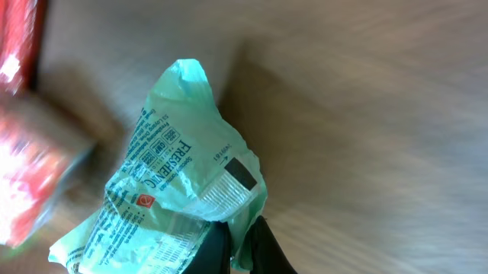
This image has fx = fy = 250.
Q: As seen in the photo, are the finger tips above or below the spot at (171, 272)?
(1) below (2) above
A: (2)
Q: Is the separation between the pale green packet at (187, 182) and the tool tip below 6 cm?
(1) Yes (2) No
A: (1)
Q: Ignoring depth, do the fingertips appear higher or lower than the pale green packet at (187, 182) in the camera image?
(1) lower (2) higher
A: (1)
